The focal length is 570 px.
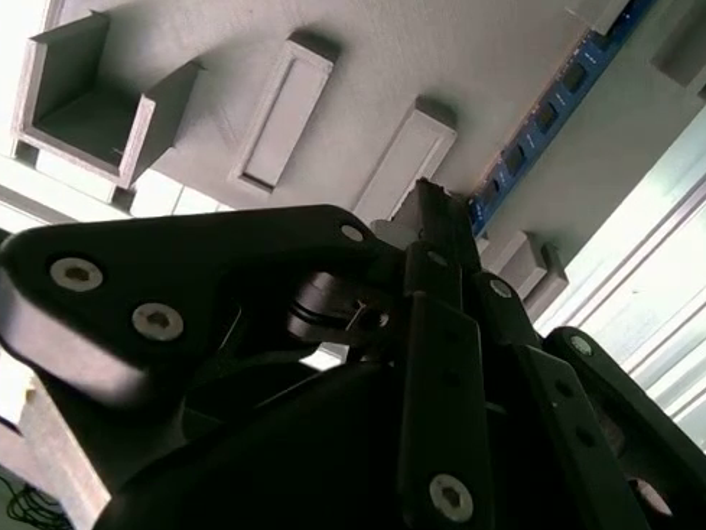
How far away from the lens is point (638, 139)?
199 millimetres

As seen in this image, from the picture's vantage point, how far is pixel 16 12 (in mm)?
203

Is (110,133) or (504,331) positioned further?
(110,133)

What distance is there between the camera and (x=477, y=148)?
8.12 inches

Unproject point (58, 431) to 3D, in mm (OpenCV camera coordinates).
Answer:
(-35, 20, 71)

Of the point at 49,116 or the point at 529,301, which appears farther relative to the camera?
the point at 529,301

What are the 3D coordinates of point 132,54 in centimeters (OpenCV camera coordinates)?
(-7.6, -7.3, 20.2)

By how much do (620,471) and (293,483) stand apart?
0.046 m

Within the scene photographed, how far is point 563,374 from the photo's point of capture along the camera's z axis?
0.097 meters

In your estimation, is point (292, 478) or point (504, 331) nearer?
point (292, 478)

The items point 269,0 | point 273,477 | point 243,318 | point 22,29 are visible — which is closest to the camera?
point 273,477

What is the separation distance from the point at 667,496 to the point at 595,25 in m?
0.132

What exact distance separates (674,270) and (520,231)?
7.4 centimetres

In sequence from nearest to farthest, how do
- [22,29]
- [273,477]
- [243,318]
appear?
[273,477] → [243,318] → [22,29]

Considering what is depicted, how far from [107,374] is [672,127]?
200 millimetres

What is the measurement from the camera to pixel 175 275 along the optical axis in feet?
0.279

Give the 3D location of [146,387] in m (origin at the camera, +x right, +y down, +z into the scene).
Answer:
(-0.025, 0.015, 0.071)

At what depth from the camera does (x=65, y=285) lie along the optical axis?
7.5 centimetres

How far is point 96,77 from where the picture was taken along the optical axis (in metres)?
0.207

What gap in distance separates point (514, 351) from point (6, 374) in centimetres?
7.7

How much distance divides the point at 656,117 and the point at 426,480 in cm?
18.0

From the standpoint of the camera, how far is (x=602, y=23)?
0.159 meters

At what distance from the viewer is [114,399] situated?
0.072 meters
